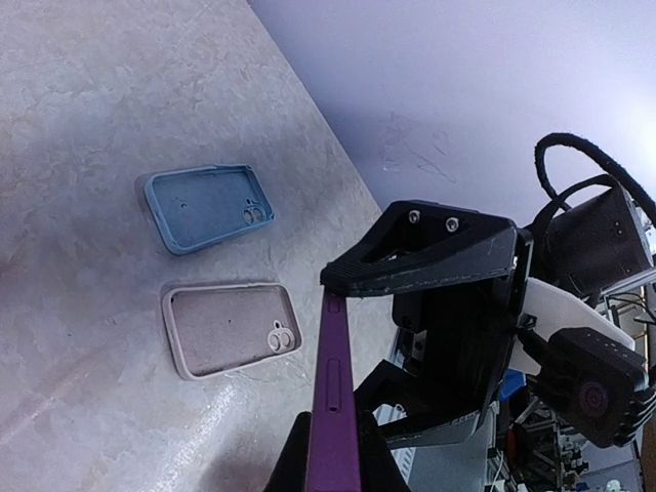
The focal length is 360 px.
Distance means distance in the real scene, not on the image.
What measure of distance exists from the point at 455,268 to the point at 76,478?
249mm

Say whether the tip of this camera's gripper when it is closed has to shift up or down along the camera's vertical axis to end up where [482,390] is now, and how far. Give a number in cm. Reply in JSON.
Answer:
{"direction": "down", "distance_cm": 2.2}

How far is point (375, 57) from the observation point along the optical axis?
0.643 metres

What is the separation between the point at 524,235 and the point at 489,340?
0.053 m

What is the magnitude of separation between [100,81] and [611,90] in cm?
80.4

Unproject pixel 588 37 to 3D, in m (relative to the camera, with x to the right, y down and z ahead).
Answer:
(0.483, -0.390, 0.471)

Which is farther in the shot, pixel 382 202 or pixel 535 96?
pixel 382 202

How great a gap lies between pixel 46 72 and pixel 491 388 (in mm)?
406

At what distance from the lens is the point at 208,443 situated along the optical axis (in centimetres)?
24.8

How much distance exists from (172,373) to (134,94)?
26.9 centimetres

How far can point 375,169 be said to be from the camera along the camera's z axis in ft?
2.481

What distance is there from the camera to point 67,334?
0.193 meters

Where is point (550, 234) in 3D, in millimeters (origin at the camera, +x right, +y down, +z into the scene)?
(132, -7, 188)

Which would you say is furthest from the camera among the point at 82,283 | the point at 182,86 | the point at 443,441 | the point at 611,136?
the point at 611,136

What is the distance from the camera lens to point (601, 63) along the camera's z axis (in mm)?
484

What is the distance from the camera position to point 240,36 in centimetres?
51.9

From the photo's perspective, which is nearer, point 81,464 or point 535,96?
point 81,464

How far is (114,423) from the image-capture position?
195 mm

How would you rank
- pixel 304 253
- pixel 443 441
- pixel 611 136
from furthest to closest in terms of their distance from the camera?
1. pixel 611 136
2. pixel 304 253
3. pixel 443 441

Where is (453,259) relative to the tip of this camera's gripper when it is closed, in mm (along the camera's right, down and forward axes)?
(43, -46, 29)

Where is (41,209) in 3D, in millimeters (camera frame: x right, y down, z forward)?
(-206, -27, 202)

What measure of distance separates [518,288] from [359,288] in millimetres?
89

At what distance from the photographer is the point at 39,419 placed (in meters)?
0.154

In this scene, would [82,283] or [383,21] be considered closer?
[82,283]

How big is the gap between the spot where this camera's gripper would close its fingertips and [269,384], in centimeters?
25.0

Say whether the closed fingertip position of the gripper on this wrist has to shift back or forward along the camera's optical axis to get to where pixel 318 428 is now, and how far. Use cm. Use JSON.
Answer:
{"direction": "back", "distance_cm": 2.6}

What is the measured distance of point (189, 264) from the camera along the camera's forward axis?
0.302 meters
